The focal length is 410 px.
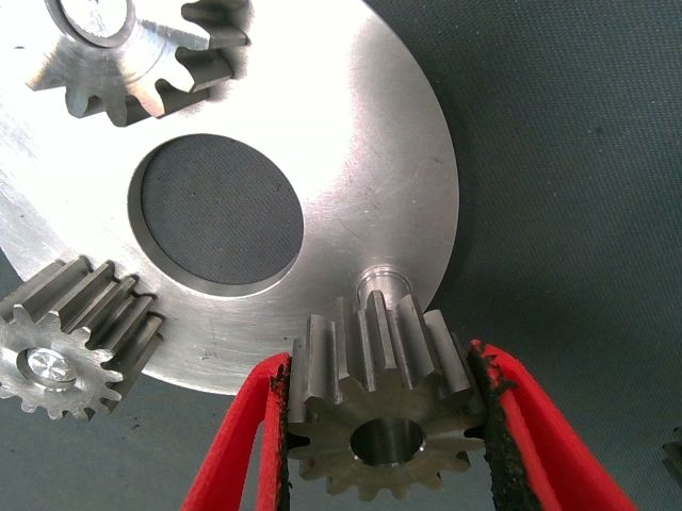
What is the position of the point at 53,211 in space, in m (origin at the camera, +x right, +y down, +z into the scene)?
(-0.085, -0.011, 0.117)

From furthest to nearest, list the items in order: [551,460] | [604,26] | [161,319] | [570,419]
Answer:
[570,419] → [161,319] → [604,26] → [551,460]

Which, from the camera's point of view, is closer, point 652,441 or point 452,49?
point 452,49

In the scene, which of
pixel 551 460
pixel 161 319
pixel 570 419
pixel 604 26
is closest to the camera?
pixel 551 460

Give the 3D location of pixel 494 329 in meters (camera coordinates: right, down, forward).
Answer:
(0.050, 0.027, 0.139)

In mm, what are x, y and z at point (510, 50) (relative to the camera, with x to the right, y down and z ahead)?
(41, -51, 103)

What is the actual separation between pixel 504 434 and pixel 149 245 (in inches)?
4.27

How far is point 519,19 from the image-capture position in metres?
0.100

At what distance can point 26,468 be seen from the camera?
17.9 cm

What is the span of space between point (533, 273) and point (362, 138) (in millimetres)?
70

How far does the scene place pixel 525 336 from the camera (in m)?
0.140

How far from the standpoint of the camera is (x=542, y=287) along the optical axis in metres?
0.132

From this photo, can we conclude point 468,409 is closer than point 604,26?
Yes

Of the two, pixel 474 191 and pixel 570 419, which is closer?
pixel 474 191

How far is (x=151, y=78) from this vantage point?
0.076 metres

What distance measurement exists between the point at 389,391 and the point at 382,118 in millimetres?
66

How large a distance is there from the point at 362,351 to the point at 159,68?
67 mm

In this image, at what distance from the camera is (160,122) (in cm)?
10.5

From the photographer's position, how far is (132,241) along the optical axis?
12.1 cm

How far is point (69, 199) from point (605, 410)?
19.8 centimetres

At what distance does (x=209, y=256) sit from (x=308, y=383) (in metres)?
0.065

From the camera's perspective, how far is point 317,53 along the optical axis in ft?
0.319

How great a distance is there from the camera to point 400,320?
92 millimetres
